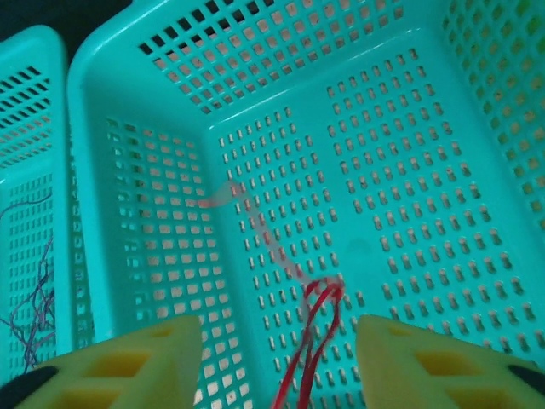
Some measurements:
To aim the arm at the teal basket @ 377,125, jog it 72 mm to the right and 20 mm up.
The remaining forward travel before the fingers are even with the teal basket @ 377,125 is 171 mm.
